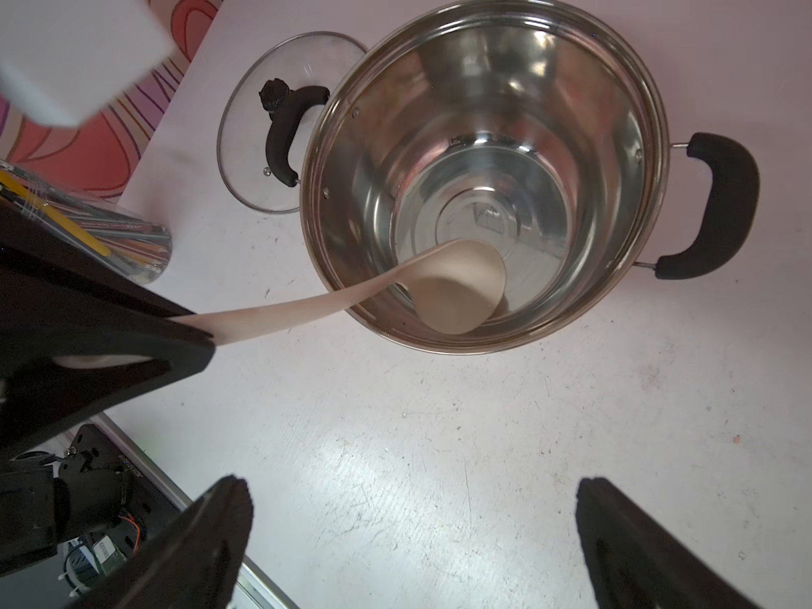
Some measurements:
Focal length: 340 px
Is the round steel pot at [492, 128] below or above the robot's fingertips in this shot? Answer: Above.
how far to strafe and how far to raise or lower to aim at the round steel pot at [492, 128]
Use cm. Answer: 7.1 centimeters right and 8.2 centimeters up.
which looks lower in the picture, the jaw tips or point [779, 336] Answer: The jaw tips.
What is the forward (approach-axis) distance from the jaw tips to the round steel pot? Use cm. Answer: About 32.4 centimeters.
